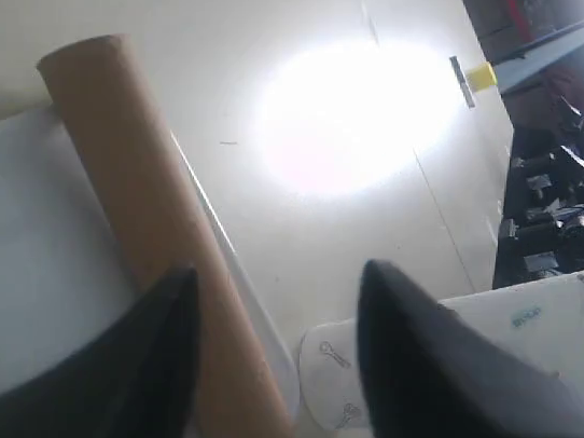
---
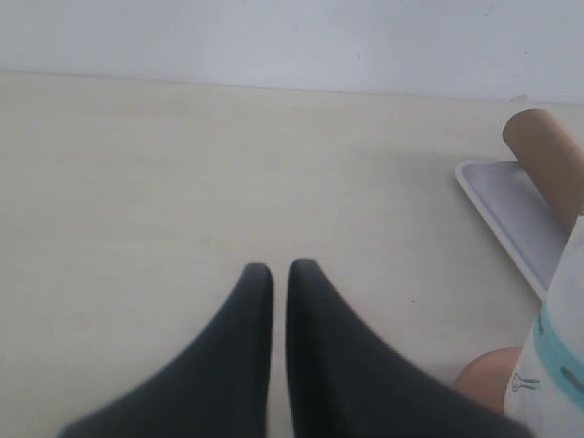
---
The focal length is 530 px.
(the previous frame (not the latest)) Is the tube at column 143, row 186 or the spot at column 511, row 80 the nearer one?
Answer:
the tube at column 143, row 186
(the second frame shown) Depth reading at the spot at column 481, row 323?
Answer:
374 millimeters
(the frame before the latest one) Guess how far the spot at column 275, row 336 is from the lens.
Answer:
401 millimeters
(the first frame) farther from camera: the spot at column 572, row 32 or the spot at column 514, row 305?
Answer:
the spot at column 572, row 32
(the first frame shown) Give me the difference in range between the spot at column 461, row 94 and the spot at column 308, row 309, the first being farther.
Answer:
897 millimeters
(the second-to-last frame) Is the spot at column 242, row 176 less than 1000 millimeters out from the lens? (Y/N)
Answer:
Y
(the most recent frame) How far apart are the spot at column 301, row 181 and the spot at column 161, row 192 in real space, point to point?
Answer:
129 millimeters
